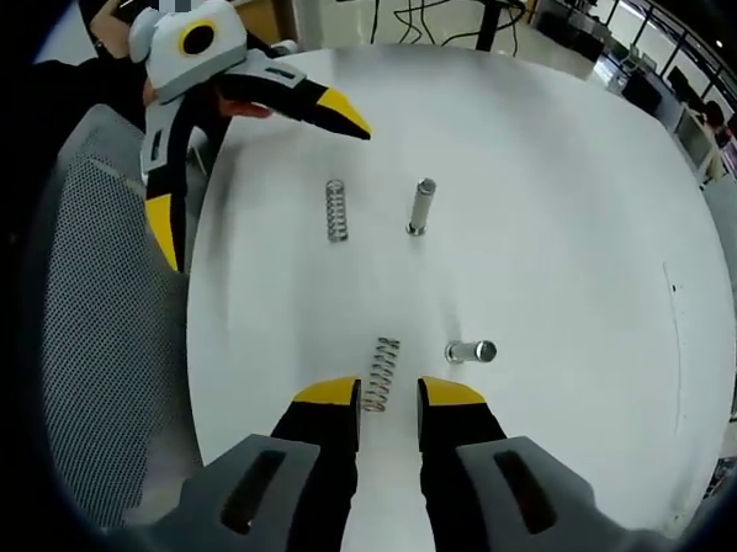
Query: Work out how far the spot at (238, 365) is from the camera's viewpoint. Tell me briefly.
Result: Estimated at 0.176 m.
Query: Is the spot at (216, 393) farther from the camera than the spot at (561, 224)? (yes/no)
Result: No
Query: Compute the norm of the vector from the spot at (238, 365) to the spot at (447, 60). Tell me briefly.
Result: Best guess: 0.487 m.
